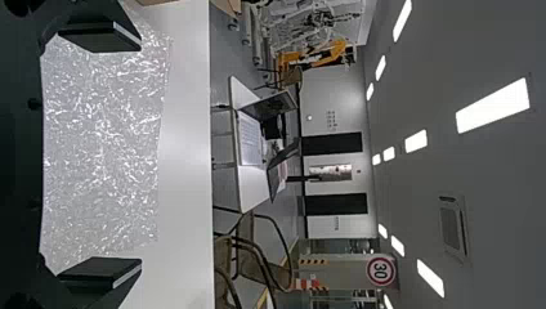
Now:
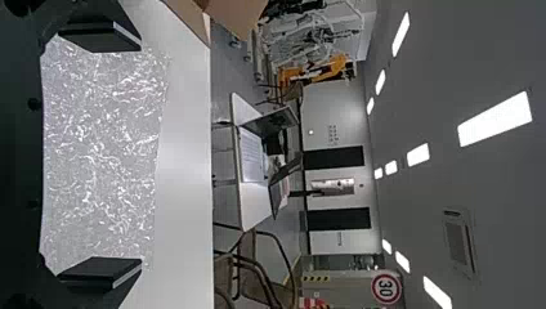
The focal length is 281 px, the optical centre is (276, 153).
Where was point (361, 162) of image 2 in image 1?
[359, 148]
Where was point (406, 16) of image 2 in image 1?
[408, 1]
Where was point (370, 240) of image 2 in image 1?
[366, 224]
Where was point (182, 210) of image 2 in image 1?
[183, 188]
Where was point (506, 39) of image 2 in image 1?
[508, 24]
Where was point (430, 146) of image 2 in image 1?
[428, 132]
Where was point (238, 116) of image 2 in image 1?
[237, 100]
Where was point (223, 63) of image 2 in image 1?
[221, 47]
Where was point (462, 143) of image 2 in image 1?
[460, 130]
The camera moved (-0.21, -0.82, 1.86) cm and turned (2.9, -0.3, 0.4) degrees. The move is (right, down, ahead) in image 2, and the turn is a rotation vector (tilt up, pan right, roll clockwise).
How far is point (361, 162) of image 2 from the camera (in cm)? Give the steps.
Same point in image 1: (359, 148)
Lens distortion: small
Corrected for the turn = (359, 148) rotated by (-2.9, 0.3, -0.4) degrees = (361, 162)
Parallax in x = 361 - 361 = 0 px, too small to triangulate
Depth by eye ~ 768.3 cm
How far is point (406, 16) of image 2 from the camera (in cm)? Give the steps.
Same point in image 1: (408, 1)
Lens distortion: small
Corrected for the turn = (408, 1) rotated by (-2.9, 0.3, -0.4) degrees = (405, 18)
Parallax in y = 18 - 16 = 2 px, too small to triangulate
Depth by eye ~ 496.9 cm
